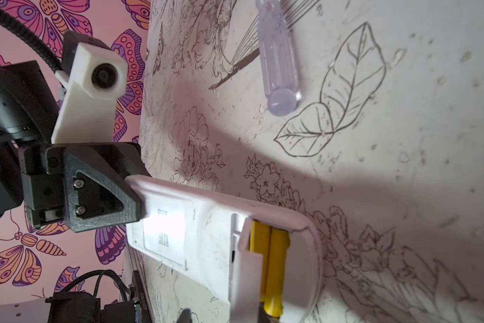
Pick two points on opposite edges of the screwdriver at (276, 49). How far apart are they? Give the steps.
Physical size ≈ 1.8 cm
Edges: (259, 52), (291, 47)
Size in pixels = √((291 - 259)² + (52 - 47)²) = 32 px
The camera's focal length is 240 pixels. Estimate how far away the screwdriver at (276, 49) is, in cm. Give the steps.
Depth = focal length · physical size / size in pixels = 240 · 1.8 / 32 = 13.5 cm
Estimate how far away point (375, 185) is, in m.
0.09
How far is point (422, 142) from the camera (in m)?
0.08
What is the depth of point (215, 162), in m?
0.21
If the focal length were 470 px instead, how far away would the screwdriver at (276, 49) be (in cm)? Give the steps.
Depth = focal length · physical size / size in pixels = 470 · 1.8 / 32 = 26.4 cm
